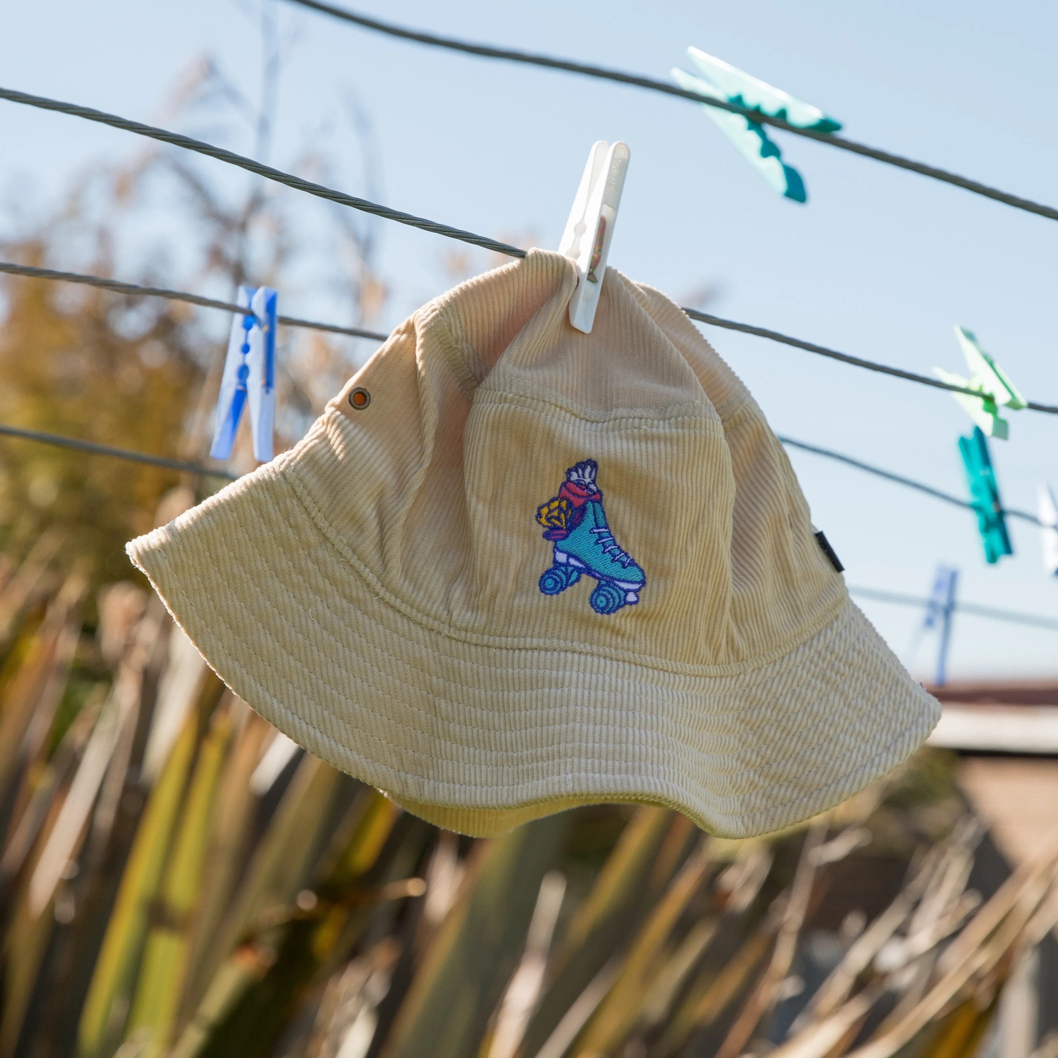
From one end to the other, the teal clothespin seen at (752, 130) is roughly 7.2 centimetres.
The estimated width of the blue clothespin seen at (248, 375) is 2.1 centimetres.
Measured end to end, the blue clothespin seen at (248, 375) is approximately 7.3 centimetres.
In the real world, the longest dimension of the hat crown is about 20.2 centimetres.
As the crow flies, the cream corduroy bucket hat seen at (547, 575) to the teal clothespin seen at (752, 130) is 19.7 centimetres.
